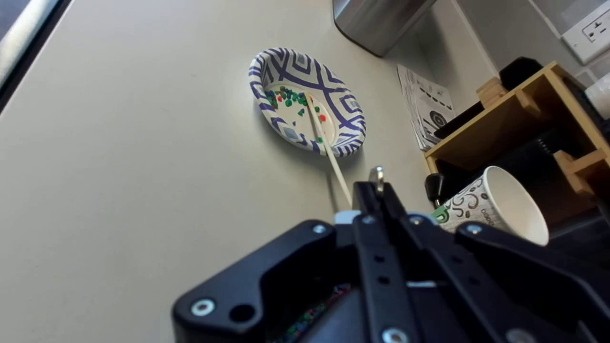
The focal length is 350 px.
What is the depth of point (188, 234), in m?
0.261
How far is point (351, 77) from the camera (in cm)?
53.3
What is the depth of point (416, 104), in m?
0.596
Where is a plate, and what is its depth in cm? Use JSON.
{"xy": [345, 97], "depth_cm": 42.9}
